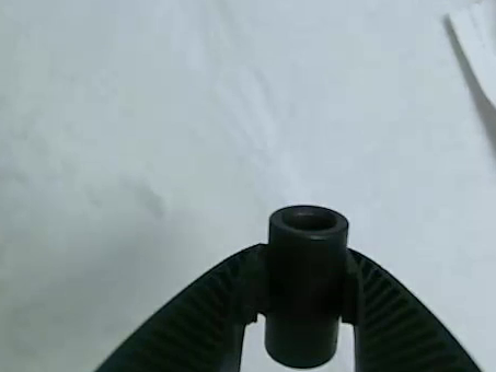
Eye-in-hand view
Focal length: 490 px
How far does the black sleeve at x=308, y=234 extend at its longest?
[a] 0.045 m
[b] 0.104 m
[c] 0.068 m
a
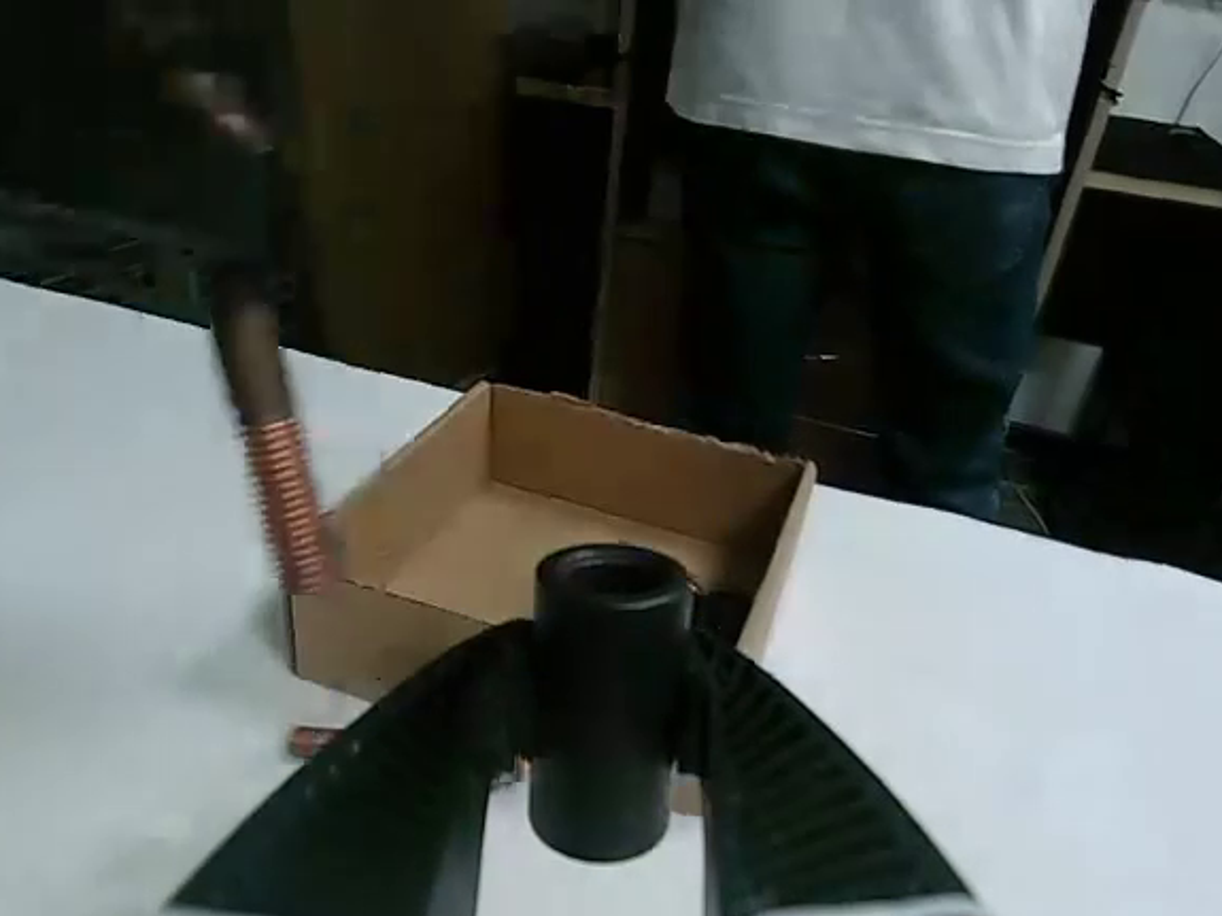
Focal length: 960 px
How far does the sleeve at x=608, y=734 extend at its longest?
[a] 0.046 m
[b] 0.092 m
a
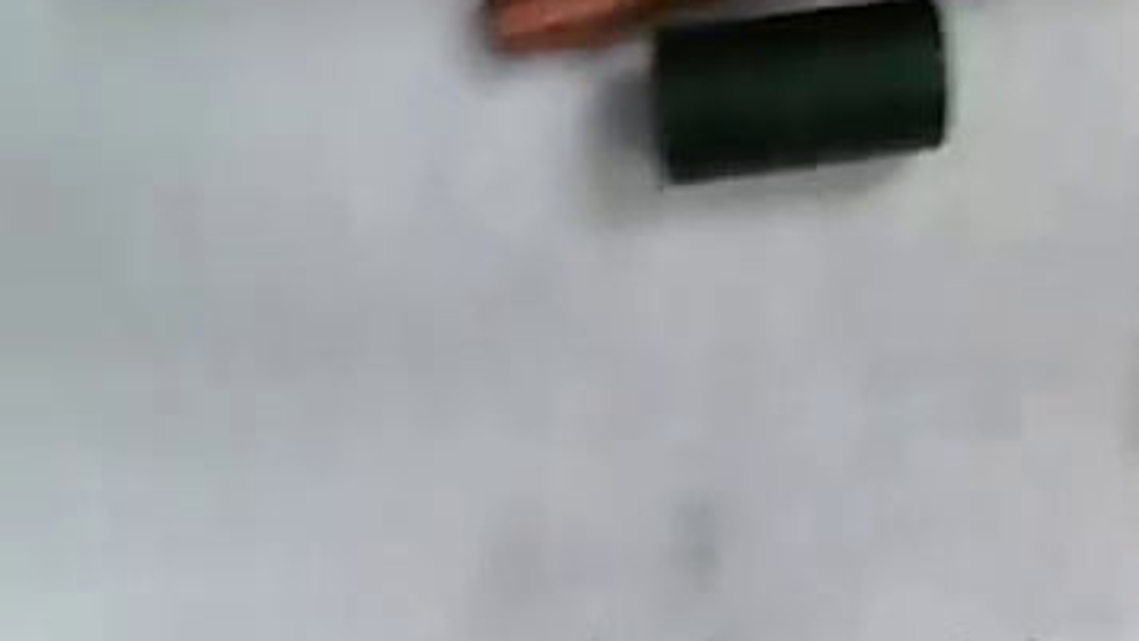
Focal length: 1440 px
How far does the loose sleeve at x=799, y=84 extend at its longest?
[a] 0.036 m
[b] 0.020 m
a
